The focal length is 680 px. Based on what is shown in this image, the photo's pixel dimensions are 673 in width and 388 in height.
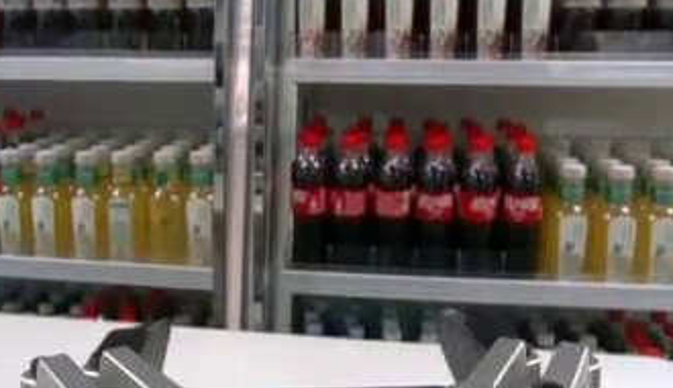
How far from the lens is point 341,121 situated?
1432 mm

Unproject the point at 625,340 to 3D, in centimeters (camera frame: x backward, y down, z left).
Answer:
(-120.4, 25.1, -49.5)

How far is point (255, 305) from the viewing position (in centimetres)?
110.8

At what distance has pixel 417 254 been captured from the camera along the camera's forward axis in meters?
1.17

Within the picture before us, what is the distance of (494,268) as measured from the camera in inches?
45.54

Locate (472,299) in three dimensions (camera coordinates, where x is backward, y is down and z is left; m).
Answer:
(-1.134, 0.172, -0.221)

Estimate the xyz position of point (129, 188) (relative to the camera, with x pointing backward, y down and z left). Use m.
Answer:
(-1.185, -0.009, 0.371)

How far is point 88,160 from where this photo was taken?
118.3 centimetres

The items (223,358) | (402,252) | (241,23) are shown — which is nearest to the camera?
(223,358)

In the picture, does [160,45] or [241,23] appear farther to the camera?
[160,45]

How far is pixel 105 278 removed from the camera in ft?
3.85

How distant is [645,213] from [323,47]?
1.929 feet

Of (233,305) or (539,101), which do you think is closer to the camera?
(233,305)

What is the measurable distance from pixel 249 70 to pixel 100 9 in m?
0.35

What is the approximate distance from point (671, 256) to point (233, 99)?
0.74 meters

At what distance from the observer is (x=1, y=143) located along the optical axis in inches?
48.90

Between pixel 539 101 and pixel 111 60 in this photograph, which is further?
pixel 539 101

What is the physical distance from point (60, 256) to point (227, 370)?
2.363 ft

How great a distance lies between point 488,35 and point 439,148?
200mm

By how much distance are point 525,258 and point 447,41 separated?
38.2 cm

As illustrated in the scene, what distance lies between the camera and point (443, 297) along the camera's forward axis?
113.7cm

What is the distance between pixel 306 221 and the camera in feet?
3.79

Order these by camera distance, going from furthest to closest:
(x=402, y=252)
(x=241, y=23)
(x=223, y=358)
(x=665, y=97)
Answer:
(x=665, y=97)
(x=402, y=252)
(x=241, y=23)
(x=223, y=358)
